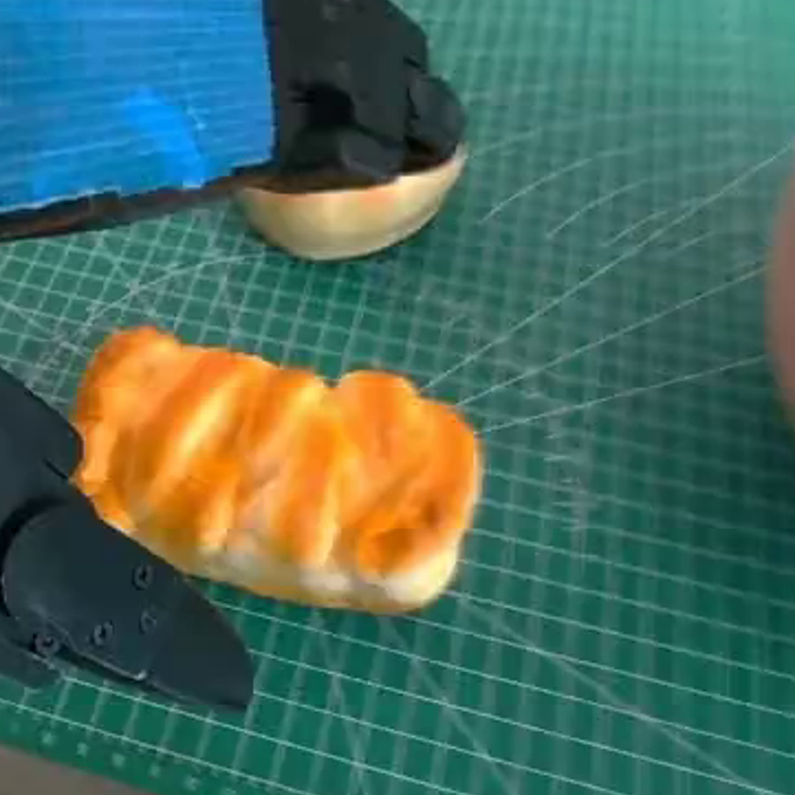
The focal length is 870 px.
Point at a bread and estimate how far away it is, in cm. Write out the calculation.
Position in the image: (276, 483)
Endpoints: (249, 590), (292, 369)
Apparent size = sqrt((292 - 249)^2 + (590 - 369)^2) = 225 px
Real size ≈ 5.7 cm
Distance = focal length * real size / apparent size = 870 * 5.7 / 225 = 22.0 cm
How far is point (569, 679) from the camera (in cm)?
22.4
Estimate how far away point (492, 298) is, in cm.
29.4
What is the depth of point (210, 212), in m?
0.32
